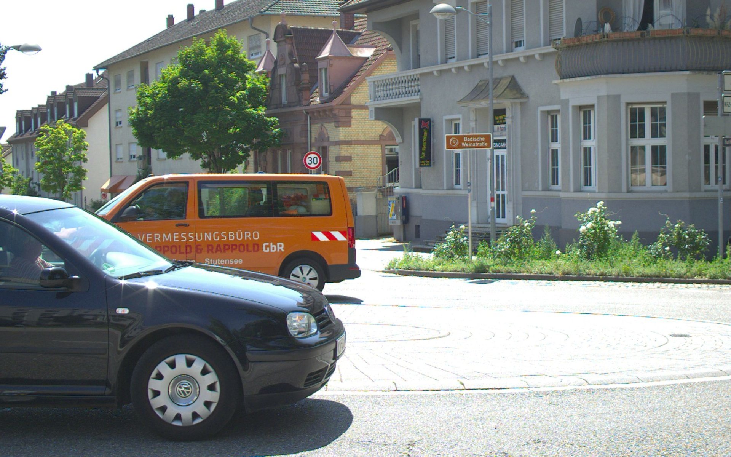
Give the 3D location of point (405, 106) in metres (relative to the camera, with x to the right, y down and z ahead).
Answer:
(1.49, -4.09, 45.60)

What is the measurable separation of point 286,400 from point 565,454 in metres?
2.17

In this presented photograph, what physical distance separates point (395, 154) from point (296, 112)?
232 inches

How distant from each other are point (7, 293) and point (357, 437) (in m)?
2.23

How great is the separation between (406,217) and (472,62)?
8329 mm

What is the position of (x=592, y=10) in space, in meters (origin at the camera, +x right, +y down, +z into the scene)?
(6.07, -5.62, 34.52)

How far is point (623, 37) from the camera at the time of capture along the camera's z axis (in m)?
32.2

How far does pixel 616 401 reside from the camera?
9181mm

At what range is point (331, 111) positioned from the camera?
178 feet

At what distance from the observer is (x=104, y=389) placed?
749 centimetres

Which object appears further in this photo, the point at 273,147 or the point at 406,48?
the point at 273,147

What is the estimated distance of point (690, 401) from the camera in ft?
30.4

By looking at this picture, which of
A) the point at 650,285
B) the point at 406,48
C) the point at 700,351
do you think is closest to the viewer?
the point at 700,351

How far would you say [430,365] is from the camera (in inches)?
436

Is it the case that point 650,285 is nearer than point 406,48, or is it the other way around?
point 650,285

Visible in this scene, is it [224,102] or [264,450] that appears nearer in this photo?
[264,450]

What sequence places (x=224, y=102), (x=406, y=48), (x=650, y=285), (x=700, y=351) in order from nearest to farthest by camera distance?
1. (x=700, y=351)
2. (x=650, y=285)
3. (x=406, y=48)
4. (x=224, y=102)

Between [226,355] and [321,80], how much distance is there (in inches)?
1959

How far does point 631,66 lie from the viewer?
32.3m

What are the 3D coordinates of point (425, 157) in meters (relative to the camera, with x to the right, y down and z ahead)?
(2.23, -2.33, 46.18)

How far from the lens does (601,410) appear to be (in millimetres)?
8766

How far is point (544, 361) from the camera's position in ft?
37.5

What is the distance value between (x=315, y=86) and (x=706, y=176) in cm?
2619
